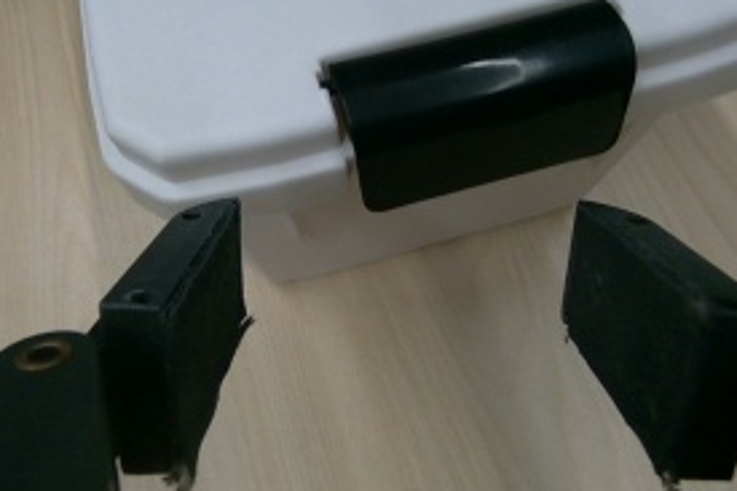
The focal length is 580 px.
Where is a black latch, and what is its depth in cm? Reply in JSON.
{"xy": [475, 108], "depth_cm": 13.1}
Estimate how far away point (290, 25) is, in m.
0.138
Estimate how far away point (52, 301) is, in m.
0.267
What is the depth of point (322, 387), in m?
0.247
